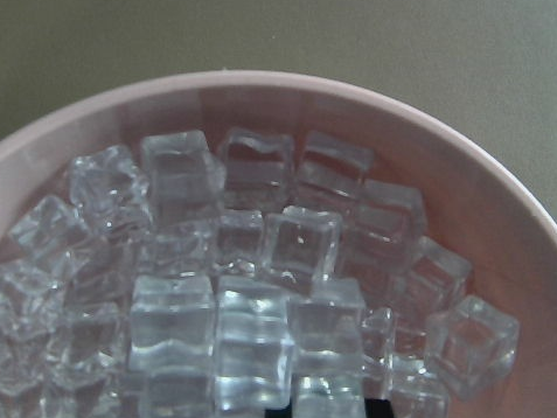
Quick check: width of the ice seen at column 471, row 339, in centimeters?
about 3.3cm
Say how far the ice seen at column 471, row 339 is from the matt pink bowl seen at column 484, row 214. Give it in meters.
about 0.050m
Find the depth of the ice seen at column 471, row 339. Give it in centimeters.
about 17.9cm
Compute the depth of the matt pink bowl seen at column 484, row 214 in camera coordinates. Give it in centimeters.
about 15.7cm
